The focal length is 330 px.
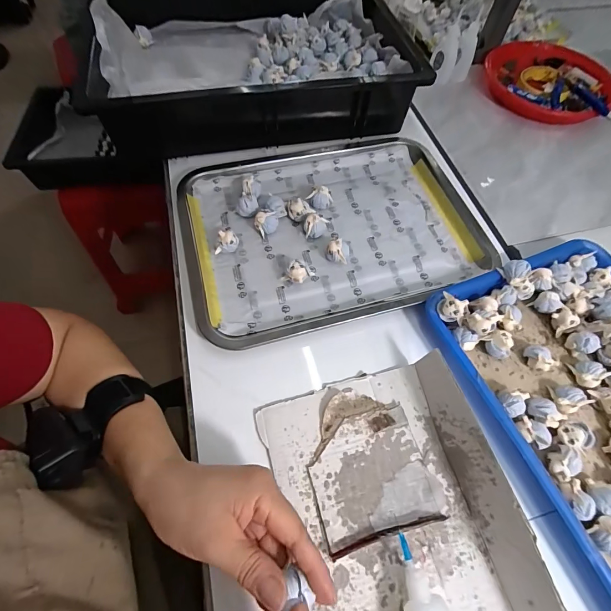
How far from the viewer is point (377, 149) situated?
0.493m

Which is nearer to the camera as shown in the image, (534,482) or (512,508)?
(512,508)

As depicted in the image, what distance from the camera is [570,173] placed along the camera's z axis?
1.585 ft

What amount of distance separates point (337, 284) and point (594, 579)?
333 mm

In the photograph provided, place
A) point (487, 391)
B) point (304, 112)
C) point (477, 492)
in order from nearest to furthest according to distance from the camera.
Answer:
point (477, 492) → point (487, 391) → point (304, 112)

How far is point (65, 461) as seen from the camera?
0.774 ft

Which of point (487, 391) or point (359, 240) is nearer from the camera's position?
point (487, 391)

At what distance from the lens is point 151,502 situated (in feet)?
0.699

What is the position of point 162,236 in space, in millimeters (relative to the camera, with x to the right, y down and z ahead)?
(-686, -330, 1580)

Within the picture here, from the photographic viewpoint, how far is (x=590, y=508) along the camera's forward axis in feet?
0.868

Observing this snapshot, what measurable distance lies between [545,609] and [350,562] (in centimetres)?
13.3

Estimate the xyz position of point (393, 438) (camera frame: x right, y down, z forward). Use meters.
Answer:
(0.081, 0.121, 0.302)

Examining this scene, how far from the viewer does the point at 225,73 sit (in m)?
0.606

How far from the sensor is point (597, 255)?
37.9 centimetres

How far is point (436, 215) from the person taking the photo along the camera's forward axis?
43.7cm

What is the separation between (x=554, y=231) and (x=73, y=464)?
0.570 m

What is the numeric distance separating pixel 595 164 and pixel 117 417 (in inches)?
27.32

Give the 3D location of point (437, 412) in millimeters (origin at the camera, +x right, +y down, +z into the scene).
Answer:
(121, 99, 303)

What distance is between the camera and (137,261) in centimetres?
167.1

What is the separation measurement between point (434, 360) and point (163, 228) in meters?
1.519

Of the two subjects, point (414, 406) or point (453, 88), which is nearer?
point (414, 406)

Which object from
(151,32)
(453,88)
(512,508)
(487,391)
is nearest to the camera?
(512,508)

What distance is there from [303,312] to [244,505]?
0.651ft
